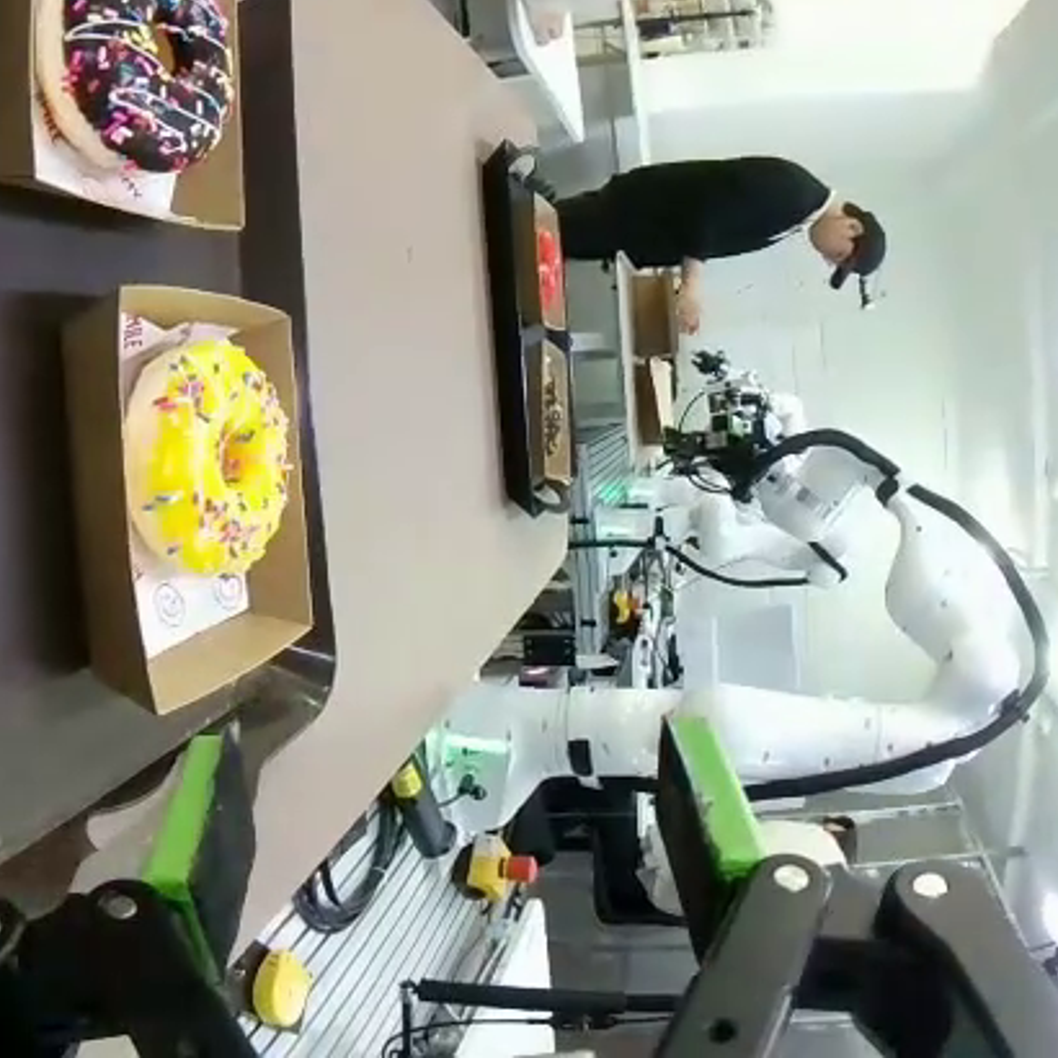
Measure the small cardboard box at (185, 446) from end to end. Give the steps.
True size ~ 15.5 cm
Endpoints: (175, 289), (201, 696)
Size in the image = sqrt((201 - 175)**2 + (696 - 289)**2) = 408 px
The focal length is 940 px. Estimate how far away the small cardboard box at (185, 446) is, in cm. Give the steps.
Distance = focal length * true size / size in the image = 940 * 15.5 / 408 = 35.7 cm
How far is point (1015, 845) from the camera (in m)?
3.91
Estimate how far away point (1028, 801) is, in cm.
381.2
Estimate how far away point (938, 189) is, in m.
4.10
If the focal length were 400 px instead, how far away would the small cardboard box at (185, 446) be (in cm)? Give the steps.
Distance = focal length * true size / size in the image = 400 * 15.5 / 408 = 15.2 cm
